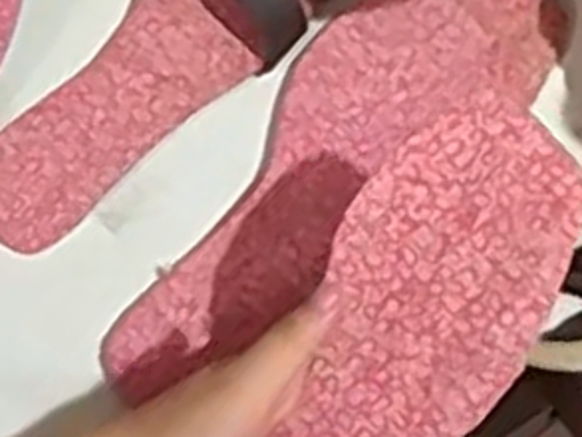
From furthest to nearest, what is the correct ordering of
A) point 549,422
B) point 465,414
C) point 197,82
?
1. point 197,82
2. point 549,422
3. point 465,414

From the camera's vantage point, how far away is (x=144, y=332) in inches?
23.53

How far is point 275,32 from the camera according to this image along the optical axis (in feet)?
2.12

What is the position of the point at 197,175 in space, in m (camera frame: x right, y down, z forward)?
(-0.044, -0.020, 0.631)

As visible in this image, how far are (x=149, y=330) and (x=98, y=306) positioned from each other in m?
0.03

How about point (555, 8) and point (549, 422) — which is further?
point (555, 8)

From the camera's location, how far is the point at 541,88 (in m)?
0.66

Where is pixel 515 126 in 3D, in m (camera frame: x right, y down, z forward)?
(0.084, -0.035, 0.513)

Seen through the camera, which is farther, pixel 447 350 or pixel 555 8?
pixel 555 8

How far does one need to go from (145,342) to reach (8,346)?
0.207 feet

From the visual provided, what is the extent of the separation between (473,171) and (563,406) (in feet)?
0.39

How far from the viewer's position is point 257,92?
643 mm

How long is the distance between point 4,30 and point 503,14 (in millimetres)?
239

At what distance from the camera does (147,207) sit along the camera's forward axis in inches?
24.62

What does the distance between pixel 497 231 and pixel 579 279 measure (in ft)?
0.40

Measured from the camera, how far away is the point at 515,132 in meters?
0.51

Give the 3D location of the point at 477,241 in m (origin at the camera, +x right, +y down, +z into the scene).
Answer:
(0.070, 0.009, 0.513)

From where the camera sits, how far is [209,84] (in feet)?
2.11

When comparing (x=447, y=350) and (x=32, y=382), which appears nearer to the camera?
(x=447, y=350)

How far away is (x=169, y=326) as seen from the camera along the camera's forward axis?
59.8 cm

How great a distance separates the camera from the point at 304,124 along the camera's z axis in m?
0.63

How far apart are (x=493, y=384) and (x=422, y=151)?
91 millimetres

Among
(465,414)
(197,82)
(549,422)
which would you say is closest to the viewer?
(465,414)
